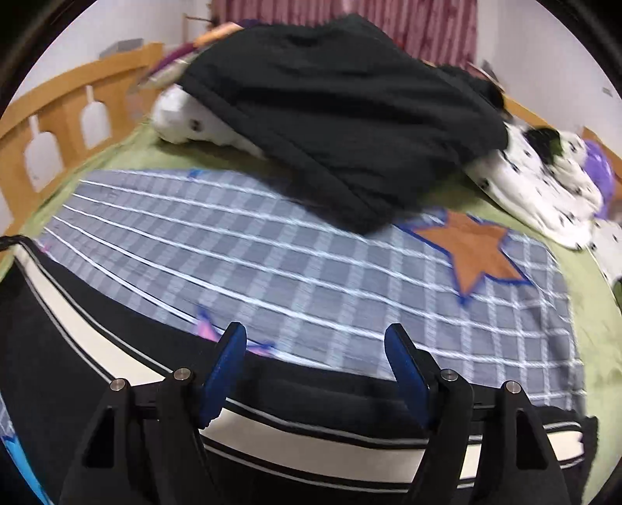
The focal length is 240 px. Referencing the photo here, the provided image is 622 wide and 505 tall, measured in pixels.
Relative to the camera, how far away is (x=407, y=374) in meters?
0.082

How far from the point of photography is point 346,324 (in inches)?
7.76

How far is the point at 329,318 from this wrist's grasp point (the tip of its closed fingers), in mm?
72

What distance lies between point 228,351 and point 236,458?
0.103 metres

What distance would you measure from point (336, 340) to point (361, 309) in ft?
0.125

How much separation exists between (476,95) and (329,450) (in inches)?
19.81

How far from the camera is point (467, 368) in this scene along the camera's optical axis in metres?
0.170

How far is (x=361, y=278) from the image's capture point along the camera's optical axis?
23.0cm

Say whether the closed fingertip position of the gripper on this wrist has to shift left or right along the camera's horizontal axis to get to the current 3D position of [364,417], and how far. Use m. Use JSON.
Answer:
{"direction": "right", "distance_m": 0.033}

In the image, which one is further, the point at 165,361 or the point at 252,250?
the point at 252,250

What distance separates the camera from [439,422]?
0.176ft

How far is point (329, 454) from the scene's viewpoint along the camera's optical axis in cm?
12.6

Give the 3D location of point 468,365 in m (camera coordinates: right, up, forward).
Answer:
(0.139, -0.091, 0.171)

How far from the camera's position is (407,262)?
0.816 feet

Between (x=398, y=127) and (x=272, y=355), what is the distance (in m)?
0.268

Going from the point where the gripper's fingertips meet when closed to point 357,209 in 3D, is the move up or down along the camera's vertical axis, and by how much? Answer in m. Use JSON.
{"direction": "up", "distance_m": 0.097}

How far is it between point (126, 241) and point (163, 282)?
4.63 inches

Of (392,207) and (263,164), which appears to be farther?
(263,164)

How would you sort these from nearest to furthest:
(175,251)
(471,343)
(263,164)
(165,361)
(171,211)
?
1. (165,361)
2. (471,343)
3. (175,251)
4. (171,211)
5. (263,164)

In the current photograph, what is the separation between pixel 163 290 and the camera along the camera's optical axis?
8.10 inches

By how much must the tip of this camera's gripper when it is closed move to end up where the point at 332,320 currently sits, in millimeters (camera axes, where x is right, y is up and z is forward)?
(13, -11, 70)

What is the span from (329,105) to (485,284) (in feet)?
0.928

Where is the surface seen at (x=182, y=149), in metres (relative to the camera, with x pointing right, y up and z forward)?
(-0.314, 0.272, 0.452)

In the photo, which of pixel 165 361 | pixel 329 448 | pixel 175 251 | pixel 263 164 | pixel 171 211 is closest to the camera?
pixel 329 448

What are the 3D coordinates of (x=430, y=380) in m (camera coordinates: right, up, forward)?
(0.041, -0.041, 0.071)

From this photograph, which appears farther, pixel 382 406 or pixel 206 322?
pixel 206 322

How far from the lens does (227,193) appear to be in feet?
1.001
